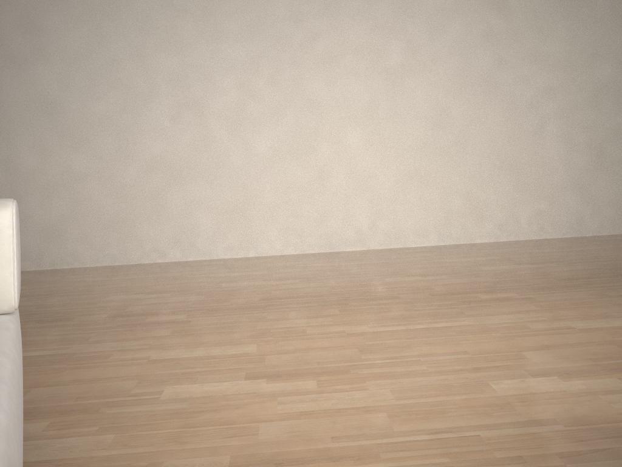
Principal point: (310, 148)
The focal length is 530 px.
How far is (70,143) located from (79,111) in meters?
0.25

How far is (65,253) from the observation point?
13.1 ft

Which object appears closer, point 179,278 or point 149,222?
point 179,278

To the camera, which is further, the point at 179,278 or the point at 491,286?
the point at 179,278

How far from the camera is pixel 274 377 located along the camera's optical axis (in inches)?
62.2

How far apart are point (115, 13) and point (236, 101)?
115cm

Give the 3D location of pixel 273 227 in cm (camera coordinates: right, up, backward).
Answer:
(-29, -60, -408)

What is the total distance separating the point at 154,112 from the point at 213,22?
83cm

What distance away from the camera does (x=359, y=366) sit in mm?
1631

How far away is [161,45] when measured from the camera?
411 centimetres

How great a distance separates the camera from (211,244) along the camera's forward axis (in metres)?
4.05

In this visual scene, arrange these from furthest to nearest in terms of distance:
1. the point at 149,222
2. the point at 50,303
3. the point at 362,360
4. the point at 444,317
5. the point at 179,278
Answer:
the point at 149,222 → the point at 179,278 → the point at 50,303 → the point at 444,317 → the point at 362,360

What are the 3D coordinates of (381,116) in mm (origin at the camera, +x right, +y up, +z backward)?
(550, 250, -4171)

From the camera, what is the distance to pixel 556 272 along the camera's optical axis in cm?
289

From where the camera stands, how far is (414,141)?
418 centimetres

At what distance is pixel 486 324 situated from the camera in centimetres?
200

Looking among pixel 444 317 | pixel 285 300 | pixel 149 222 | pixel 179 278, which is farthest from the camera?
pixel 149 222

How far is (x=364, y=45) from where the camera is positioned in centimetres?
420

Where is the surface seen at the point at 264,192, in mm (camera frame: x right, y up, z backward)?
(-357, -339, -4087)

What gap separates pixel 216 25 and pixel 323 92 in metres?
0.98

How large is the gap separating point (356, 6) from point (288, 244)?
1.94 meters

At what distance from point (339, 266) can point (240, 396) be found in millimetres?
2004
